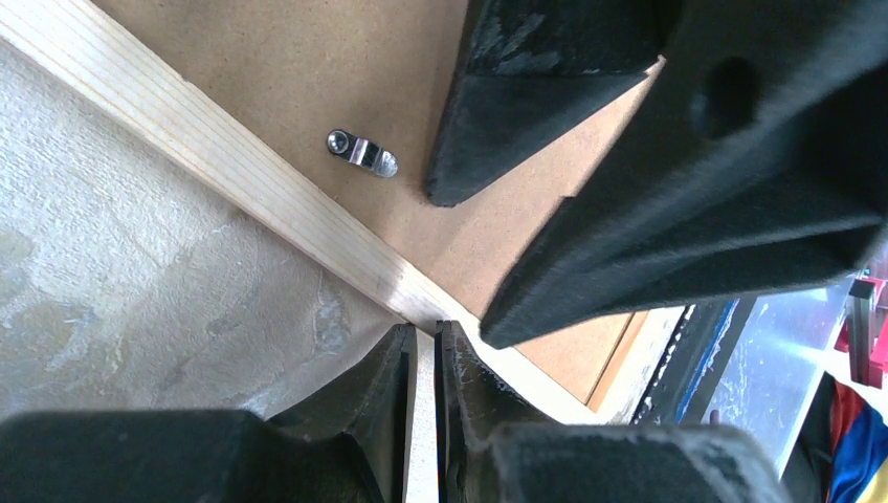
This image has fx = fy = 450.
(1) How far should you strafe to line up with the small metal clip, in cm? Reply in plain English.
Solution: I'd say 2.0 centimeters left.
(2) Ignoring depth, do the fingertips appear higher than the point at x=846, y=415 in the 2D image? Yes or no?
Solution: Yes.
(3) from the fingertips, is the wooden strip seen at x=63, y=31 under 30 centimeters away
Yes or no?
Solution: Yes
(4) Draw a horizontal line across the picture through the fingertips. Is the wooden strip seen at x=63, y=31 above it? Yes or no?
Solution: Yes.
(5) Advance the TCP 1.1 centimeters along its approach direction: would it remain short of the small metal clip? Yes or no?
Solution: Yes
